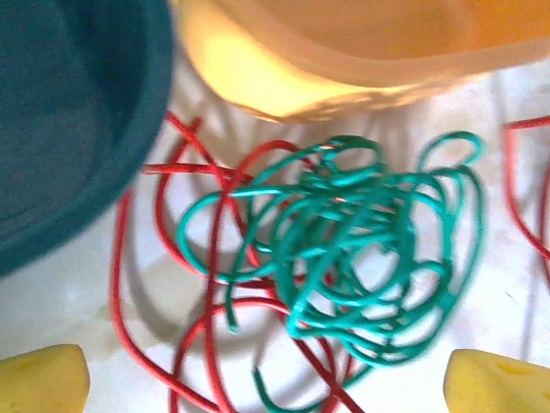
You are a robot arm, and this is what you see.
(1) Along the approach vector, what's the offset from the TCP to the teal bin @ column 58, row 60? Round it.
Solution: 8 centimeters or so.
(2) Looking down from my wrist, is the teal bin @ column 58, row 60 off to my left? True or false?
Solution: True
